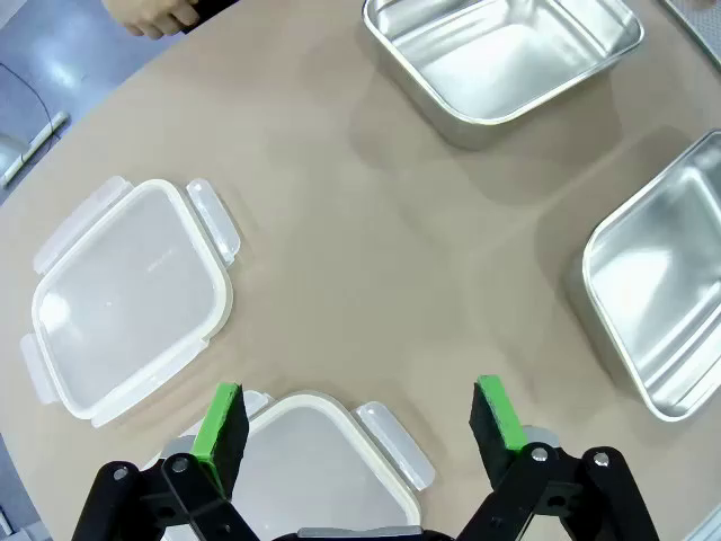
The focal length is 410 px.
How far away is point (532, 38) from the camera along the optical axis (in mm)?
268

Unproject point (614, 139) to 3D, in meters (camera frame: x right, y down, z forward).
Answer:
(0.187, -0.101, 0.249)

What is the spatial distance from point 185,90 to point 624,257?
13.85 inches

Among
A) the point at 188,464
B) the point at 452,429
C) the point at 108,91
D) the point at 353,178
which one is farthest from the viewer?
the point at 108,91

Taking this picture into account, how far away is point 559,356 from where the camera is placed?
23.8 cm

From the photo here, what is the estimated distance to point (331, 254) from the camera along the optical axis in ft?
0.853

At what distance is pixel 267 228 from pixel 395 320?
10.4 cm

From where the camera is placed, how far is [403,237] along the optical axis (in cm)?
25.7

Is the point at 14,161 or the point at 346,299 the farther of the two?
the point at 14,161

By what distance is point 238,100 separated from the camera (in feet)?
0.921

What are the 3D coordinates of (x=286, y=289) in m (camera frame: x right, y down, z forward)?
(-0.047, 0.008, 0.260)

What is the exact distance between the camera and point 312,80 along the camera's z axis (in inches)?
10.88

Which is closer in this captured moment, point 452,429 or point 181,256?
point 452,429

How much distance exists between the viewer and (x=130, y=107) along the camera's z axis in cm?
29.2

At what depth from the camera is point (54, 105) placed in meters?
1.395

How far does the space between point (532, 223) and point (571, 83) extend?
9.4cm

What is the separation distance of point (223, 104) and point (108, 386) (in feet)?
0.761

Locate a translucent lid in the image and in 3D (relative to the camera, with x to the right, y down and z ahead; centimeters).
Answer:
(305, 475), at (-3.6, 13.0, 24.5)
